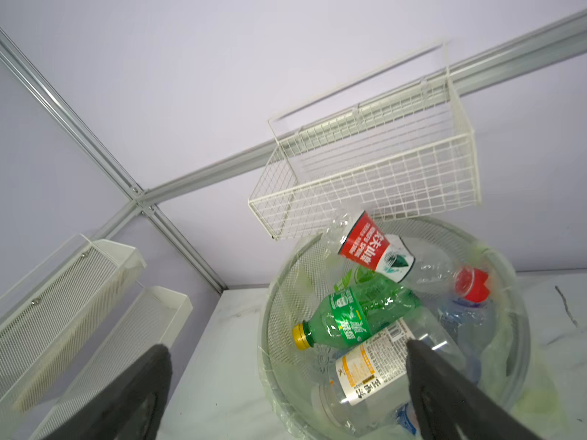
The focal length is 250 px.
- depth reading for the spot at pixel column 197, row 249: 31 inches.
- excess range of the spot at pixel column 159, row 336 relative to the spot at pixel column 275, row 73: 8 inches.
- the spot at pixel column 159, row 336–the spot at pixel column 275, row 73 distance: 24 inches.
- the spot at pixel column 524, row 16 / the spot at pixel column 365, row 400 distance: 17 inches.
